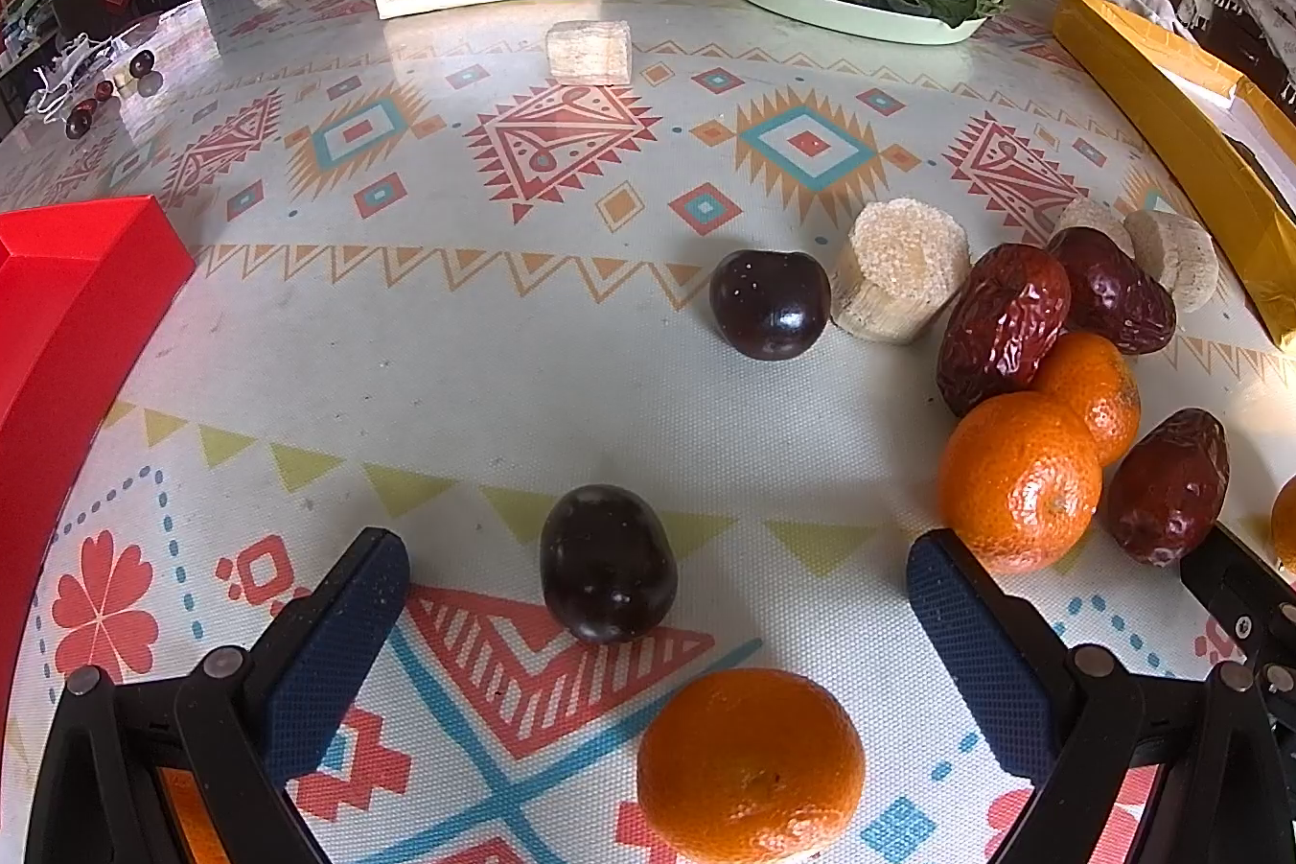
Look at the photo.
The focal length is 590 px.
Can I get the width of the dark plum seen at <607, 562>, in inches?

about 1 inch

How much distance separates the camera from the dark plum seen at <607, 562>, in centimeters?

about 9 centimeters

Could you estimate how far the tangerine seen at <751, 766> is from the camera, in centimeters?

about 7 centimeters

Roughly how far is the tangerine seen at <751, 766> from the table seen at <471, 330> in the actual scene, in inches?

about 5 inches

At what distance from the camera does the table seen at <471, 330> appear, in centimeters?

about 15 centimeters

